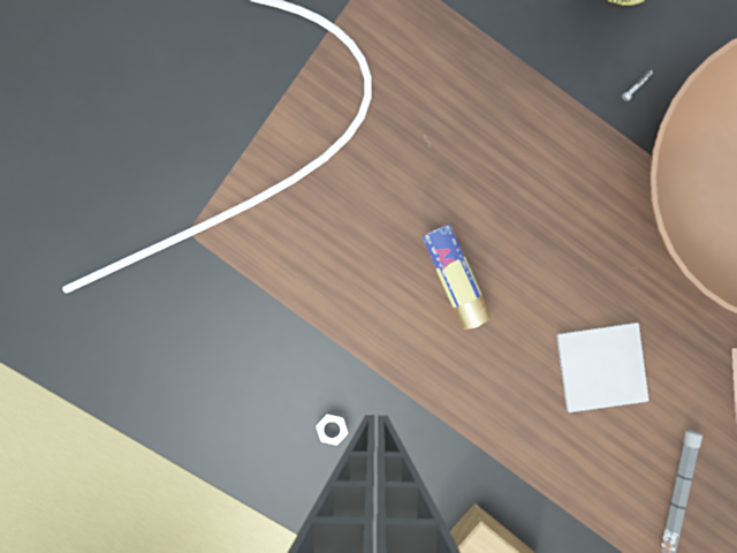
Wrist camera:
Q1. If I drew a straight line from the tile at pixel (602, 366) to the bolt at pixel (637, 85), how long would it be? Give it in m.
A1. It comes to 0.194 metres.

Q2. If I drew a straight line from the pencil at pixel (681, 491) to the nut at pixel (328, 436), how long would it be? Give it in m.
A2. It comes to 0.248 metres.

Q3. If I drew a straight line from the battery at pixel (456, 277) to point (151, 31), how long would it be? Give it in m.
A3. It comes to 0.274 metres.

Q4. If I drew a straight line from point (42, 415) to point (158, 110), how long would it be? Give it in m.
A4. It comes to 1.276 metres.

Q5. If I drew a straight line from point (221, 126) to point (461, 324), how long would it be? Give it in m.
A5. It comes to 0.218 metres.

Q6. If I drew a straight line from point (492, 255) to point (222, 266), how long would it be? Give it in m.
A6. It comes to 0.192 metres.

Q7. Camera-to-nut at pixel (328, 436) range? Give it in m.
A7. Close to 0.362 metres.

